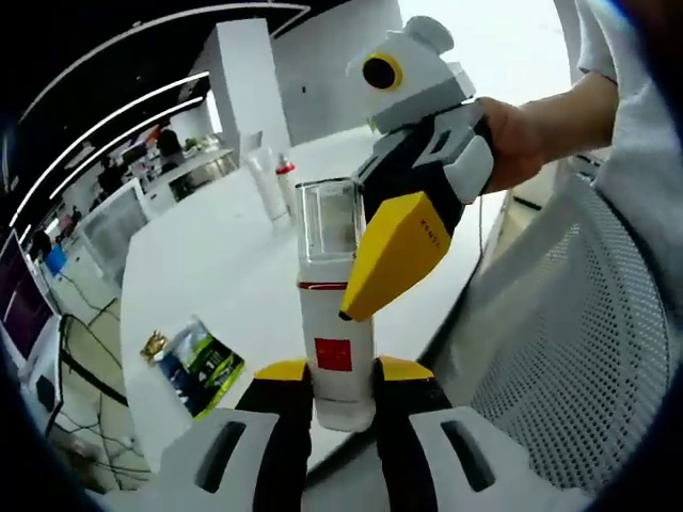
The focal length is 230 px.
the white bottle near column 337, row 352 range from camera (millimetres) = 90
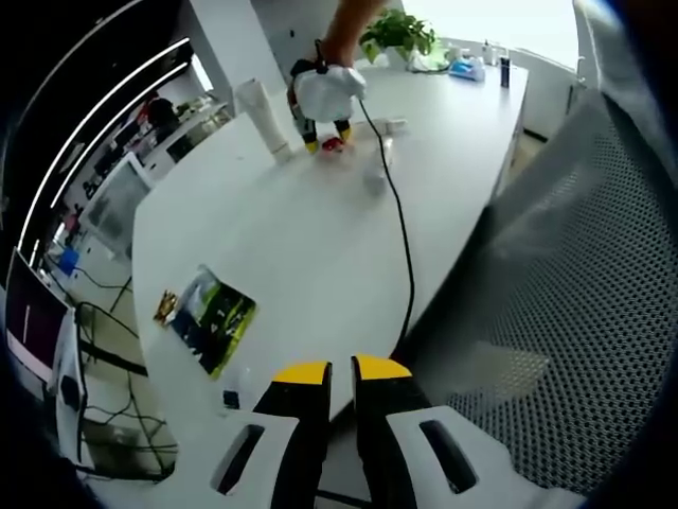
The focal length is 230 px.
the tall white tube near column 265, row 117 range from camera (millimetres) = 339
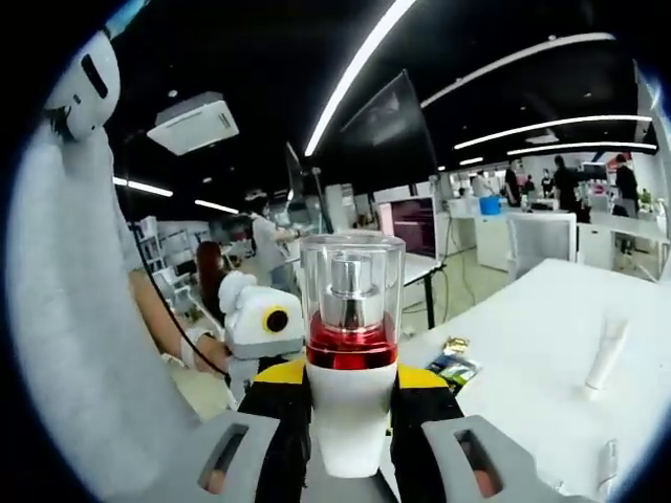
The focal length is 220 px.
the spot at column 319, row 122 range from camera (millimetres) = 2813
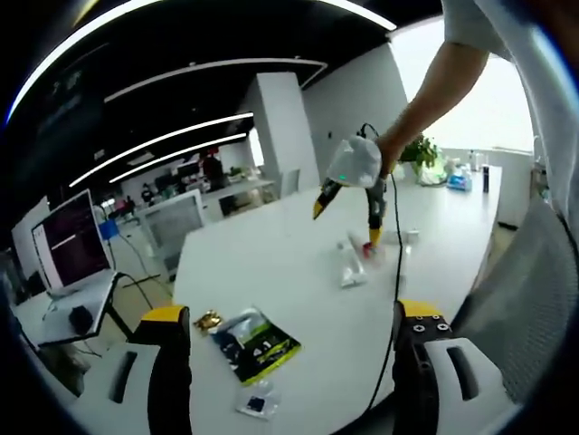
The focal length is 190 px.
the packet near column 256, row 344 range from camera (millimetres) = 269
